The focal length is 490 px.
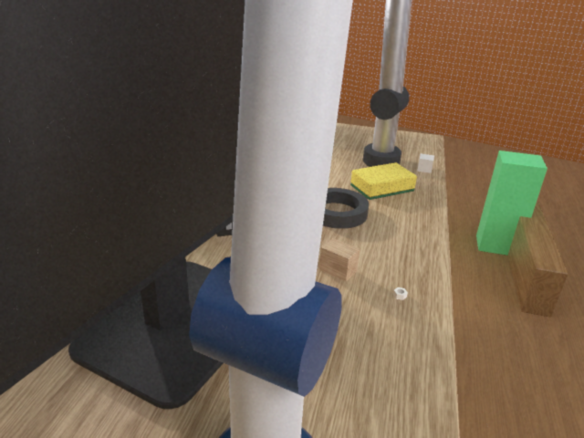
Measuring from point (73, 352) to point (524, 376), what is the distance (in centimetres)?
167.2

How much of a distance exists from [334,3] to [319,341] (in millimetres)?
208

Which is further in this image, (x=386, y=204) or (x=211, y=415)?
(x=386, y=204)

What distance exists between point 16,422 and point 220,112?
384 mm

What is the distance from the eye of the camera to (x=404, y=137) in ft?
4.109

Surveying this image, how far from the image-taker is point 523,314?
2.065m

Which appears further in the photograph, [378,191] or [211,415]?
[378,191]

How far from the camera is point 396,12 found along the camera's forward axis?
0.927 meters

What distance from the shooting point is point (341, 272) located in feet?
2.332

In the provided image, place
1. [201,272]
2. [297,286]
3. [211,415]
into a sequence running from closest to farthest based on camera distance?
[297,286], [211,415], [201,272]

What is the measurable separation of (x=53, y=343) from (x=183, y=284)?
195 mm

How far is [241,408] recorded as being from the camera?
0.363 meters

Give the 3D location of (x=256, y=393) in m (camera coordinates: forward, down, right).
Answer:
(0.347, 0.123, -0.025)

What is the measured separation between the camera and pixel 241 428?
1.228ft

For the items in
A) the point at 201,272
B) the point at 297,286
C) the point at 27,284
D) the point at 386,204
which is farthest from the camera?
the point at 386,204

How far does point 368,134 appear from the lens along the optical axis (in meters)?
1.259

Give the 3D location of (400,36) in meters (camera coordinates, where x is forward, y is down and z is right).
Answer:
(0.946, -0.352, 0.208)

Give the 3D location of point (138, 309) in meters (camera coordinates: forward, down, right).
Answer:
(0.627, 0.116, -0.196)

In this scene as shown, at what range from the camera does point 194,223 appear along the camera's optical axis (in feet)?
1.904

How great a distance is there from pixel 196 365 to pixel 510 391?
150.5 centimetres

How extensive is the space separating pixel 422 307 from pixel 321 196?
1.407 ft

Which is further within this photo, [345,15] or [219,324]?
[219,324]

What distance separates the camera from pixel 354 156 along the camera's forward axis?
1.128 meters
